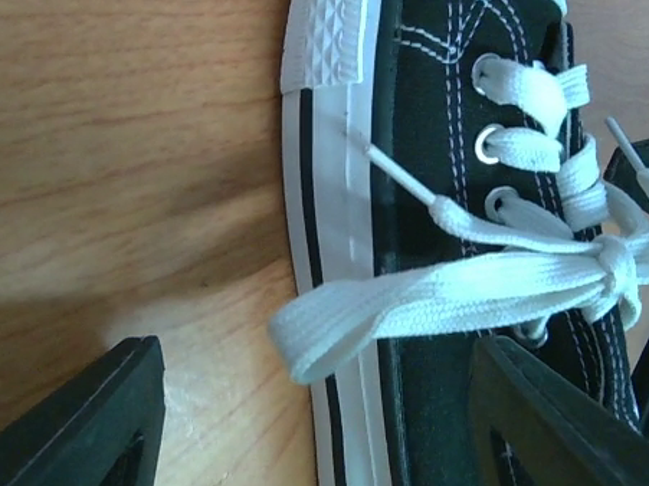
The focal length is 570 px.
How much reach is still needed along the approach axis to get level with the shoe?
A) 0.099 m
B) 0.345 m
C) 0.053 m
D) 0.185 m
C) 0.053 m
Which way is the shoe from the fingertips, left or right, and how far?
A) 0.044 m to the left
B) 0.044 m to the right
B) 0.044 m to the right
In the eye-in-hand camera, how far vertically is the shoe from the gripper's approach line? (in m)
0.013 m up.
